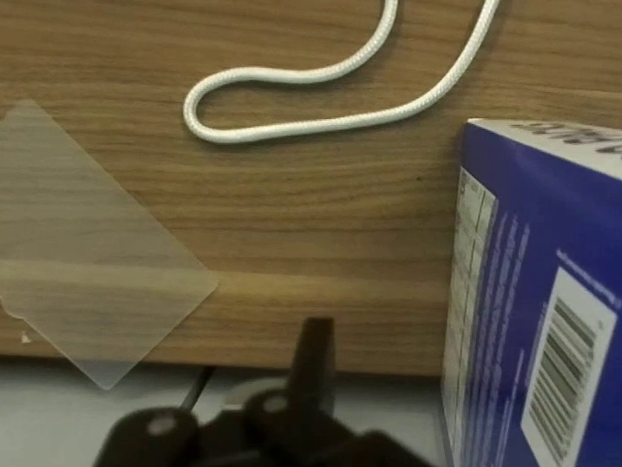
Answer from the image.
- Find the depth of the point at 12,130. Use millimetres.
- Approximately 344mm.
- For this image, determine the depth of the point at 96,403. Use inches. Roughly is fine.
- Approximately 14in.
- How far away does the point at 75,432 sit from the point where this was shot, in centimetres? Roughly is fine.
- Approximately 33cm.
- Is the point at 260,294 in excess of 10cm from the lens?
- Yes.
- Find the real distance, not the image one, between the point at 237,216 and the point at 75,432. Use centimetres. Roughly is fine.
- Approximately 13cm.
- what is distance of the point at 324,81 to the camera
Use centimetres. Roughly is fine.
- Approximately 32cm.
